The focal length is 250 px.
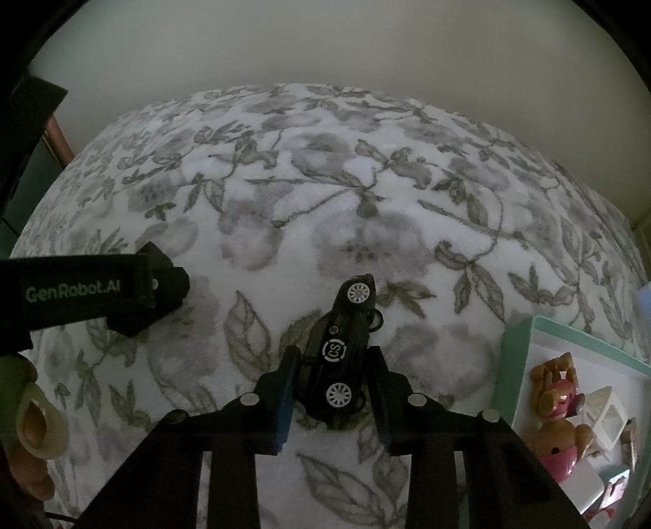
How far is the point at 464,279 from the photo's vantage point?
14.7 centimetres

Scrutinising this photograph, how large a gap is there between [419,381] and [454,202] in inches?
5.46

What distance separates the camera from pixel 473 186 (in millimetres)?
182

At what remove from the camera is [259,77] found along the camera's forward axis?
318 mm

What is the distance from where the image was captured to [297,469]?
0.337 feet

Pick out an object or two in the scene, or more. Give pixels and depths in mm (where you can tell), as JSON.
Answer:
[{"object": "pale wall", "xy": [326, 49]}, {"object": "black toy car", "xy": [340, 358], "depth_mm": 101}, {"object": "floral blanket", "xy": [326, 204], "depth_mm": 162}, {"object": "teal-rimmed white box", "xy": [517, 366], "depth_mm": 98}]

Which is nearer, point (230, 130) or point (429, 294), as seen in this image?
point (429, 294)

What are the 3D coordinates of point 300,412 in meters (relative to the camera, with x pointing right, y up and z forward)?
(-0.015, -0.064, 0.117)

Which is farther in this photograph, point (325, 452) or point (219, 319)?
point (219, 319)

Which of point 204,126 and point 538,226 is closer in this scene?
point 538,226

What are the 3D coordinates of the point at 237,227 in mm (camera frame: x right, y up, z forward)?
(-67, 43, 169)

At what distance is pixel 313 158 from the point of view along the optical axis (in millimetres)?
193

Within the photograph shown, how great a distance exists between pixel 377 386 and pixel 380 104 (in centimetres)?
32.5

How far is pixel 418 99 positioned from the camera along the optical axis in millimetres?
274

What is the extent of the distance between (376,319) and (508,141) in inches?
12.89

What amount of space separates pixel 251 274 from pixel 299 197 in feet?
0.203

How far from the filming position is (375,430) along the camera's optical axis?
4.40 inches

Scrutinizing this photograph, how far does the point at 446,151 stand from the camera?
0.209 metres
